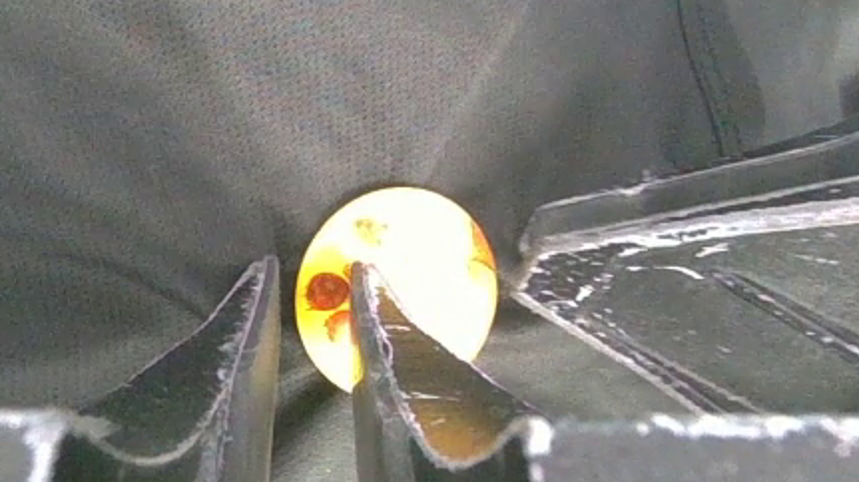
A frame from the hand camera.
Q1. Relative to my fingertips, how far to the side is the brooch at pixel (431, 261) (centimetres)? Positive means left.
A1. -2.5

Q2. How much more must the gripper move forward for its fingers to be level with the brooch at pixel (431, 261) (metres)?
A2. 0.009

